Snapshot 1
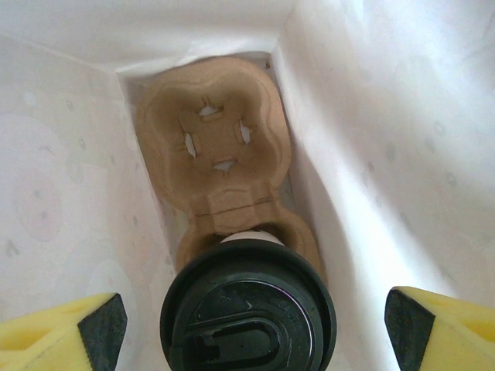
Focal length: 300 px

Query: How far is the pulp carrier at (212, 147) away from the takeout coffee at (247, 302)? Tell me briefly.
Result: That's roughly 14.3cm.
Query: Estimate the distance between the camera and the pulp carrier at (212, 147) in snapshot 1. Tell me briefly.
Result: Close to 24.9cm.
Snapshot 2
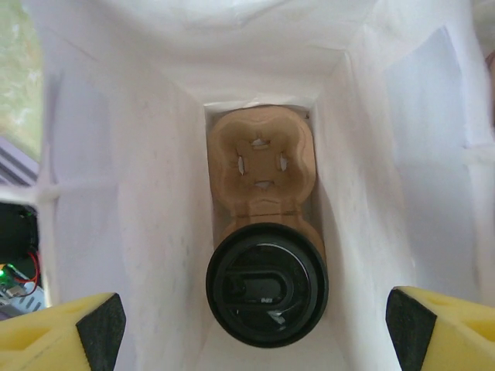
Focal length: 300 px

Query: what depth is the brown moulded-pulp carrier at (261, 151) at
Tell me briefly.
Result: About 34.0cm from the camera.
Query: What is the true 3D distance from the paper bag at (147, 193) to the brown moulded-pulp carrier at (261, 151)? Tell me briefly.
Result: Around 19.1cm, point to point.
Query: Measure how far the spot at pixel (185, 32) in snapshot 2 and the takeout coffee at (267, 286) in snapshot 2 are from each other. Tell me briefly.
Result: My estimate is 16.1cm.
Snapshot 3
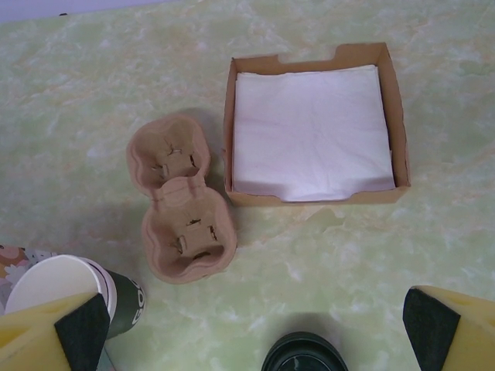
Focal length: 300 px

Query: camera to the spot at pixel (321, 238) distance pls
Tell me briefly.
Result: Around 37.3cm.
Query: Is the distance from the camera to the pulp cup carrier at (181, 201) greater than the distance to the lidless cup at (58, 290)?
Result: Yep.
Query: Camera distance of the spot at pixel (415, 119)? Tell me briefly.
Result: Around 41.0cm.
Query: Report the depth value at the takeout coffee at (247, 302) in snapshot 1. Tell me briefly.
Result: 13.9cm.
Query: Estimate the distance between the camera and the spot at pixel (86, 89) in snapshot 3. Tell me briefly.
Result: Roughly 50.8cm.
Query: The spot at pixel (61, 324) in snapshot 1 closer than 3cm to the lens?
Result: Nope.
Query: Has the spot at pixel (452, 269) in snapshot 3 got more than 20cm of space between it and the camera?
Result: Yep.
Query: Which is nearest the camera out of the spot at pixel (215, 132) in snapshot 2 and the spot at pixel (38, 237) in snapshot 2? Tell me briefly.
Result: Should be the spot at pixel (215, 132) in snapshot 2.
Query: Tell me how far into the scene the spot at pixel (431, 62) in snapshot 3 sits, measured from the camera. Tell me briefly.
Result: Somewhere near 43.8cm.
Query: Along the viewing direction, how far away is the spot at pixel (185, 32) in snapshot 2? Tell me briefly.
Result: It's 14.1cm away.
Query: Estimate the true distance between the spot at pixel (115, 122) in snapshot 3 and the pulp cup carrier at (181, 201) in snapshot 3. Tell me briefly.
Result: roughly 21.2cm
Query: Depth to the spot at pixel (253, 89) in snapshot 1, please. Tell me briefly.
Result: It's 21.7cm away.
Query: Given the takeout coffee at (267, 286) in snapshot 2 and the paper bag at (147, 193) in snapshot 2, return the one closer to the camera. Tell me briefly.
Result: The paper bag is nearer the lens.
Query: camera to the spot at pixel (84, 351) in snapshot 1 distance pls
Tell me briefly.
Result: The depth is 7.3cm.
